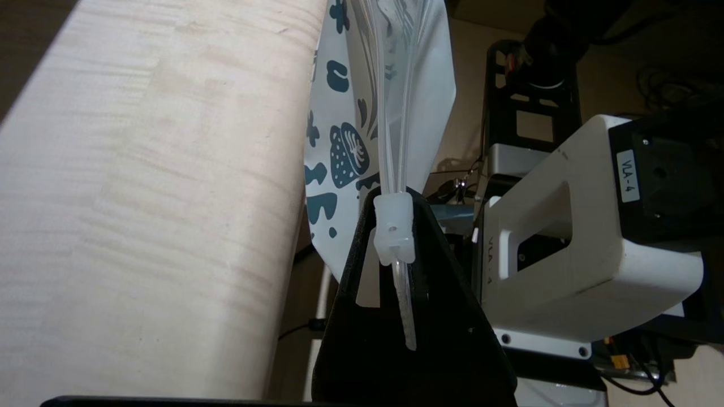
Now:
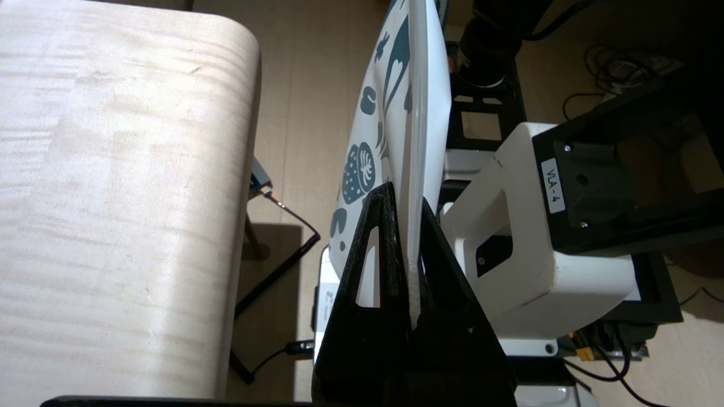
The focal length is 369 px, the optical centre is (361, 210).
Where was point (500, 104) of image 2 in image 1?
[556, 107]
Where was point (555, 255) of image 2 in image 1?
[624, 243]
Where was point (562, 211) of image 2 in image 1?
[636, 200]
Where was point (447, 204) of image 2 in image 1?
[493, 198]
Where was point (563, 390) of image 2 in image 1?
[594, 393]
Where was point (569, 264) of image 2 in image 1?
[637, 253]
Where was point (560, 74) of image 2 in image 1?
[609, 91]
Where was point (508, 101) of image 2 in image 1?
[565, 105]
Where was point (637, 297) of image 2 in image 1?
[680, 313]
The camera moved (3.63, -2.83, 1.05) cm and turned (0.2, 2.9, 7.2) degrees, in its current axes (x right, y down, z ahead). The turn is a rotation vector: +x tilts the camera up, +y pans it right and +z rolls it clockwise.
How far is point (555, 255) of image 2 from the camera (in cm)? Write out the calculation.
Same point in image 1: (624, 243)
Lens distortion: small
With the camera's turn undone = (624, 243) rotated by (-0.2, -2.9, -7.2) degrees = (599, 212)
Disparity in x = 599 - 555 = 44 px
Pixels from centre = 599 - 361 = 238 px
Depth = (focal length * move right - pixels from centre * move ahead) / disparity = (369 * 3.63 - 238 * 1.05) / 44 = (1339.47 - 249.9) / 44 = 1089.57 / 44 = 24.8 cm
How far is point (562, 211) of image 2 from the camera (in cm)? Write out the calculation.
Same point in image 1: (636, 200)
Lens distortion: small
With the camera's turn undone = (636, 200) rotated by (-0.2, -2.9, -7.2) degrees = (605, 170)
Disparity in x = 605 - 562 = 43 px
Pixels from centre = 605 - 361 = 244 px
Depth = (focal length * move right - pixels from centre * move ahead) / disparity = (369 * 3.63 - 244 * 1.05) / 43 = (1339.47 - 256.2) / 43 = 1083.27 / 43 = 25.2 cm
